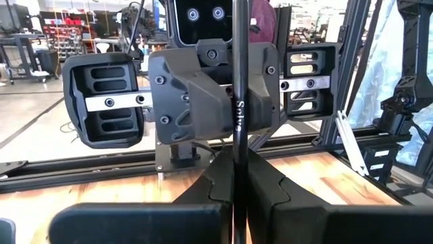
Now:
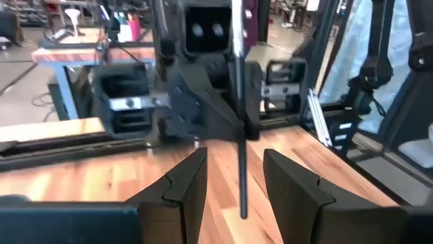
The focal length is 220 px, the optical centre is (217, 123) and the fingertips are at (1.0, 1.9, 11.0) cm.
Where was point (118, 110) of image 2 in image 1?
[95, 111]
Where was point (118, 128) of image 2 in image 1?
[97, 135]
